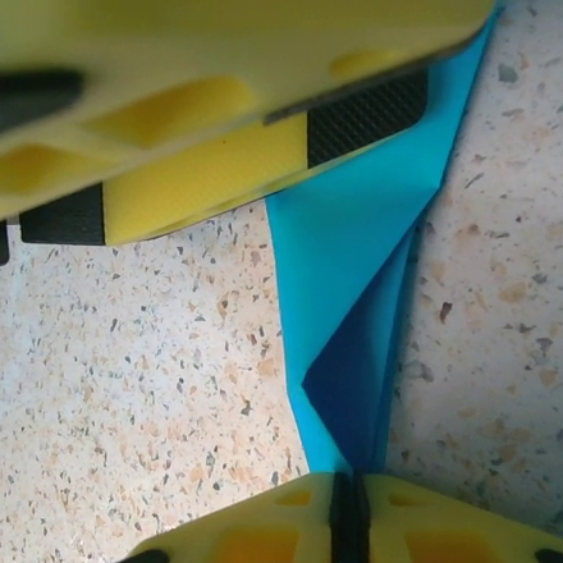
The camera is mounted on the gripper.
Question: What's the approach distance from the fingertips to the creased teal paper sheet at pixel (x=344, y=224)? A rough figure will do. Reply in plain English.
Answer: Along where the gripper points, the separation between its tips and the creased teal paper sheet is 31 millimeters.

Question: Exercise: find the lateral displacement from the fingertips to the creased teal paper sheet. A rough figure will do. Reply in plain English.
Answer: Compared with the fingertips, the creased teal paper sheet sits off to the side by 1 millimeter left.

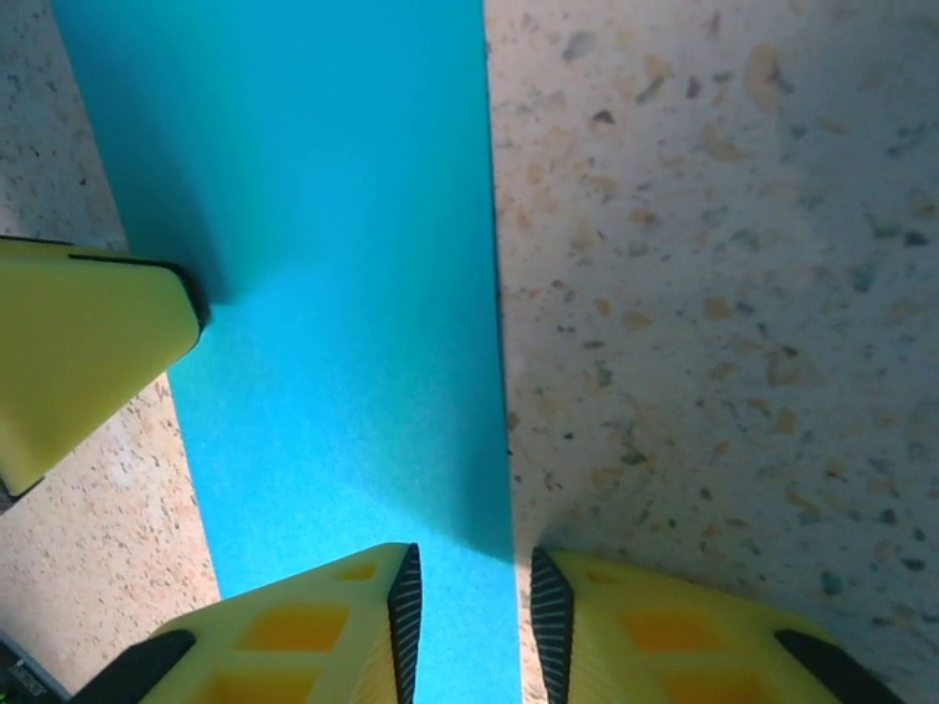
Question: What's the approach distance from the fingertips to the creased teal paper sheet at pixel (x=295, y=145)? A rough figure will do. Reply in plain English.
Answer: Along where the gripper points, the separation between its tips and the creased teal paper sheet is 29 millimeters.

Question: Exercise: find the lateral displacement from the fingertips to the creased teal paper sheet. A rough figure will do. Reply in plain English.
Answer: Compared with the fingertips, the creased teal paper sheet sits off to the side by 30 millimeters left.

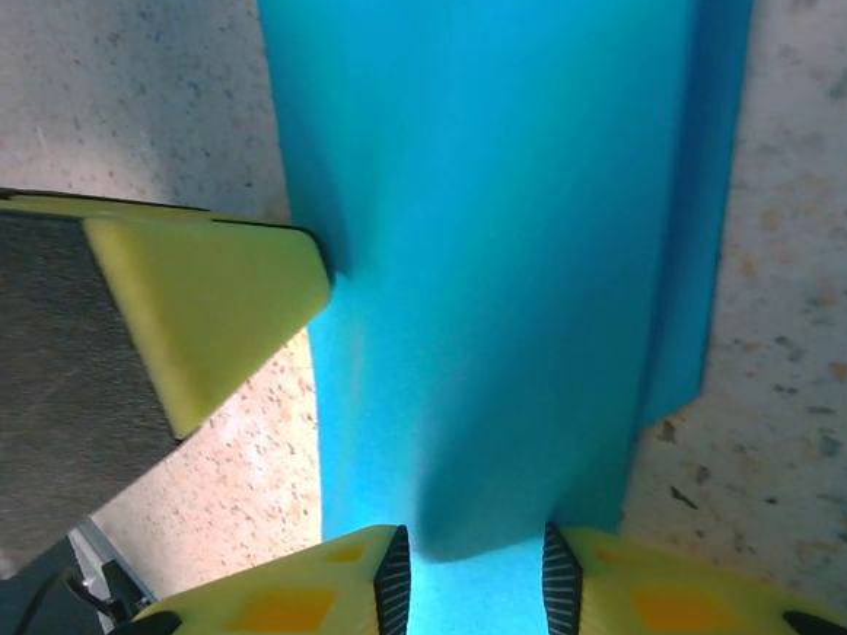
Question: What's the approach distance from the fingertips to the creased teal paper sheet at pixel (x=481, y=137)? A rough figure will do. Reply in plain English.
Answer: Along where the gripper points, the separation between its tips and the creased teal paper sheet is 21 millimeters.

